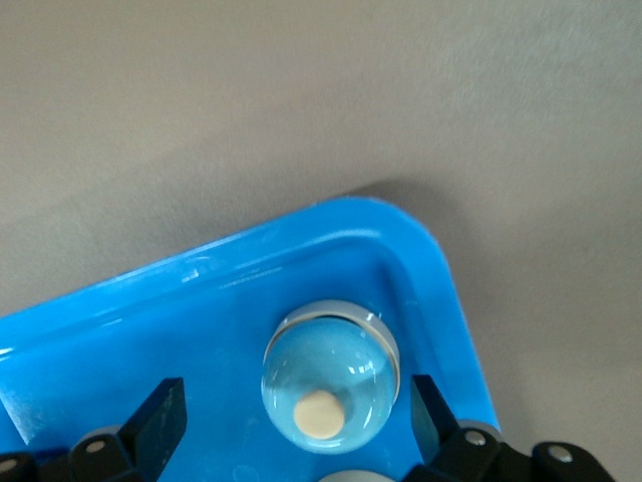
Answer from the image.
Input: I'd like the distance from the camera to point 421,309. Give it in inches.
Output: 5.7
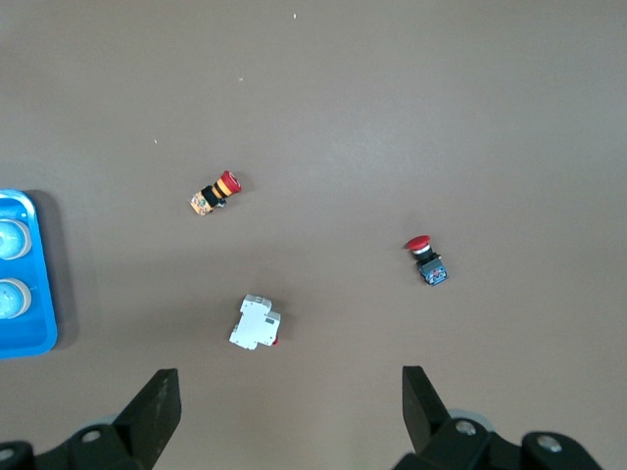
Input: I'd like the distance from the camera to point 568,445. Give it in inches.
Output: 3.7
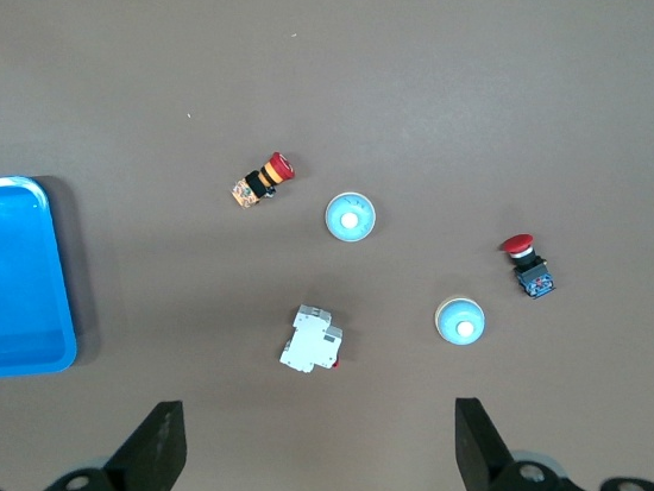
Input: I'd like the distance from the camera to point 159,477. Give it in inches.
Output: 5.3
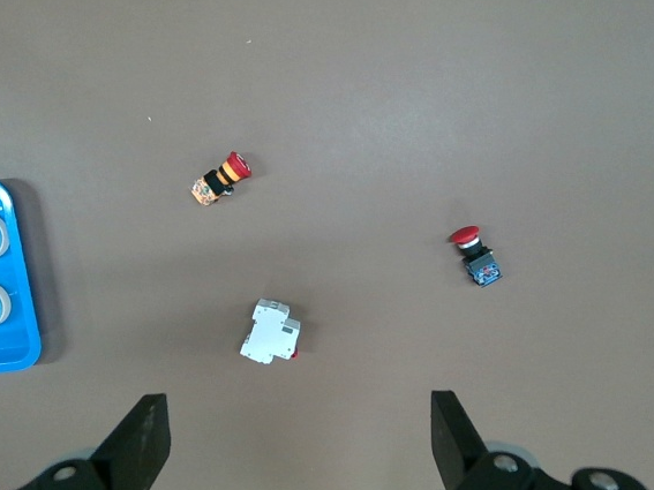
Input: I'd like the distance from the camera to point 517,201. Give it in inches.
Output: 23.9
